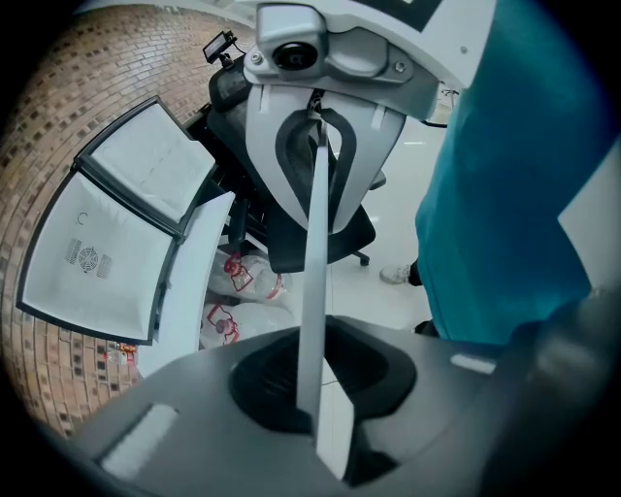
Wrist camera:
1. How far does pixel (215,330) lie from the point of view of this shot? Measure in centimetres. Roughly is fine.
53 centimetres
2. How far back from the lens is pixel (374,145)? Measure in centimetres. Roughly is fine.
7 centimetres
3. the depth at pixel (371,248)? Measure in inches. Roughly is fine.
39 inches
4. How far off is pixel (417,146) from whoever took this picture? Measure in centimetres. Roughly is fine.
118 centimetres
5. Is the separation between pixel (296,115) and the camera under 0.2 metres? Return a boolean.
true
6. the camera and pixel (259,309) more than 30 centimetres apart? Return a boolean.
true
